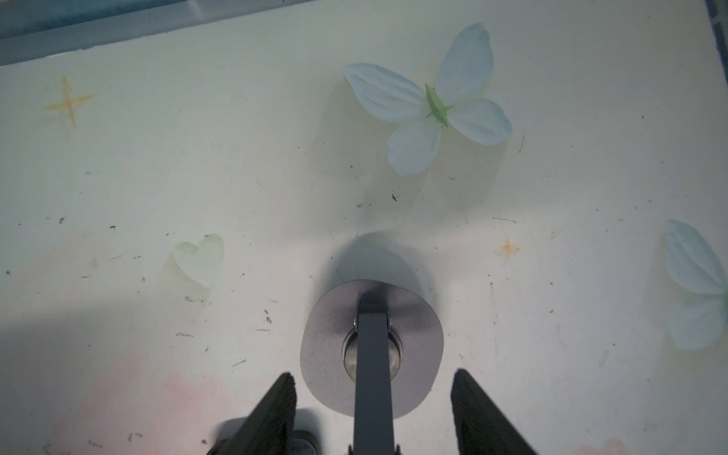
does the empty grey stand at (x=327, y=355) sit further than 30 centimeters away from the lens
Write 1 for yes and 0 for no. 0
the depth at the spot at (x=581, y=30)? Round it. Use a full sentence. The spot at (x=581, y=30) has a depth from the camera of 19 centimeters.
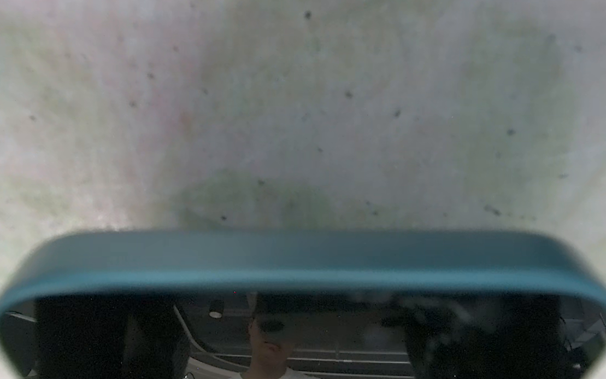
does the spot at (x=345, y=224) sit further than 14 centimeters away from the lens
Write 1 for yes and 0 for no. 0
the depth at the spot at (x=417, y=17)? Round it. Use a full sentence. The spot at (x=417, y=17) has a depth from the camera of 7 centimeters.
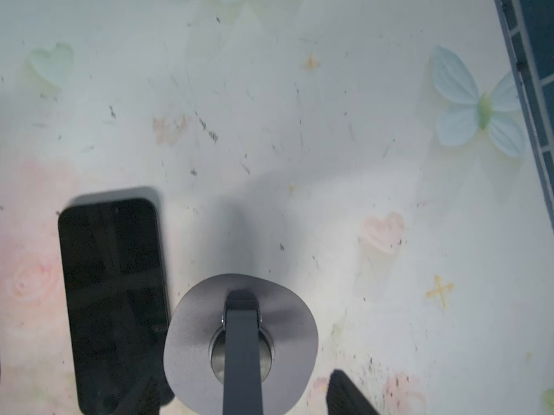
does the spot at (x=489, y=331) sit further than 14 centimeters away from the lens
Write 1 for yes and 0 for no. 1
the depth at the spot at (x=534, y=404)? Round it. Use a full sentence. The spot at (x=534, y=404) has a depth from the camera of 27 centimeters.
